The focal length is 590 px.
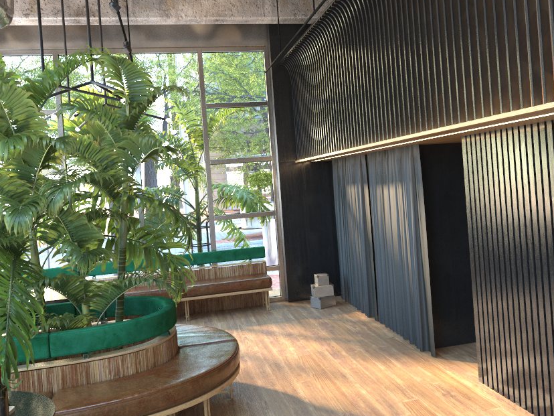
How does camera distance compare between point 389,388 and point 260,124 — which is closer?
point 389,388

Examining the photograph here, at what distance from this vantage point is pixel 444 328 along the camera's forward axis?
19.3 feet

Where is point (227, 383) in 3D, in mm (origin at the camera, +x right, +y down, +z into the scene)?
(-360, 1291, 4495)

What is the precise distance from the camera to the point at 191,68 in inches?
340

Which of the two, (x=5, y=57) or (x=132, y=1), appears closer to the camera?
(x=132, y=1)

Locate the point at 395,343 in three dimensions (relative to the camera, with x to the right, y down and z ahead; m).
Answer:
(1.24, 1.41, 6.16)

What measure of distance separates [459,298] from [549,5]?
3.64 metres

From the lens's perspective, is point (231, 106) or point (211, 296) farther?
point (231, 106)

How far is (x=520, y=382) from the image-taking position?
4.24 meters

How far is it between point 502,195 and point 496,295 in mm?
790

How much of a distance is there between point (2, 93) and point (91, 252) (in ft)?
4.47

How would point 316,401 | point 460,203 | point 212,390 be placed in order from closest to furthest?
point 212,390 < point 316,401 < point 460,203

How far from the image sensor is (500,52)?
127 inches

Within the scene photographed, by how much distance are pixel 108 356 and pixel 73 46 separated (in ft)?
17.5

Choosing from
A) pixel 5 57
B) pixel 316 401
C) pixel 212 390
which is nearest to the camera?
pixel 212 390

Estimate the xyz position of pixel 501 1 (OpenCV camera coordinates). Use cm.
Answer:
(126, -117, 322)

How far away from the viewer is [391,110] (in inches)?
194

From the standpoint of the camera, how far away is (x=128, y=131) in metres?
5.05

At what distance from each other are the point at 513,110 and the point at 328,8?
327 centimetres

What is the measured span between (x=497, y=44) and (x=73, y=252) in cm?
332

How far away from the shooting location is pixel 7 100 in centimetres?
462

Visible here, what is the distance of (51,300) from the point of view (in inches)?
243

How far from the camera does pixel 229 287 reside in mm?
8148
